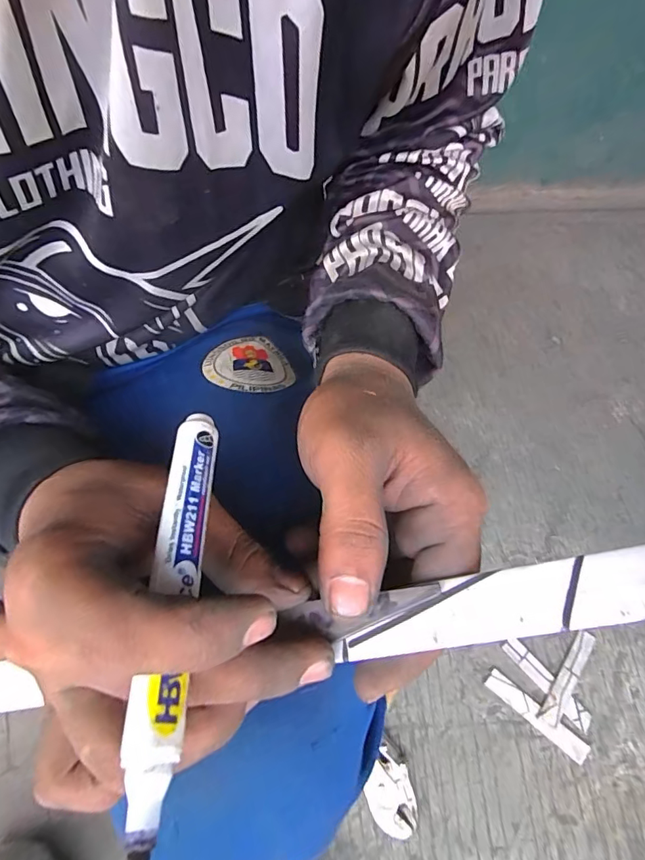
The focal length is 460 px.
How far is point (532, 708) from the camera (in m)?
0.580
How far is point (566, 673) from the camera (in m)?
0.598
